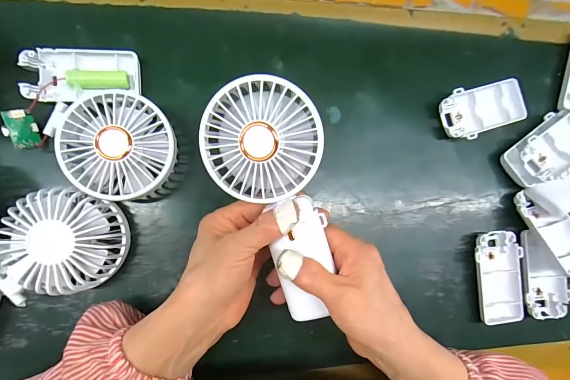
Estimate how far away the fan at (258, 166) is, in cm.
24.2
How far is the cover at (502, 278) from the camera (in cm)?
33.1
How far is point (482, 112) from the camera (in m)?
0.328
